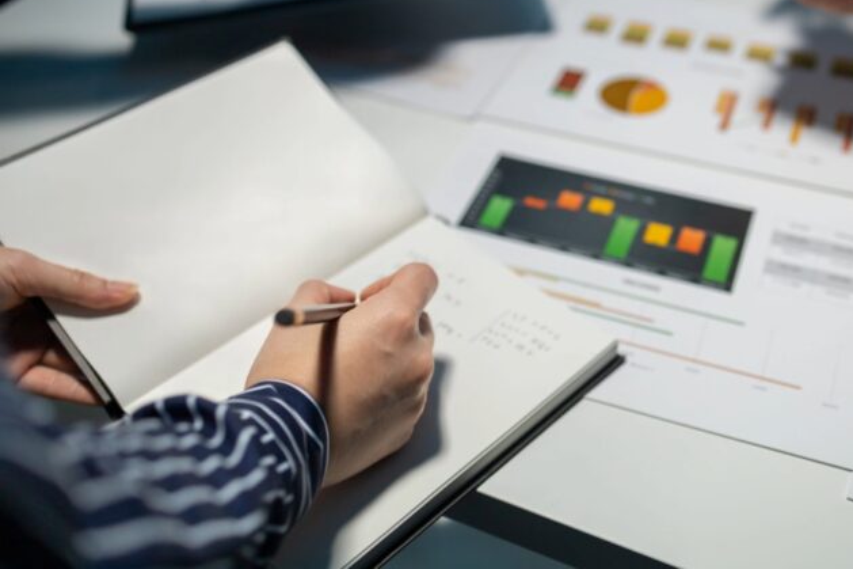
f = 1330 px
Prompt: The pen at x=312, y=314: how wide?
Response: about 8 millimeters

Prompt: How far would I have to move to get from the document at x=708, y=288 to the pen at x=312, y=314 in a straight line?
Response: about 261 millimeters

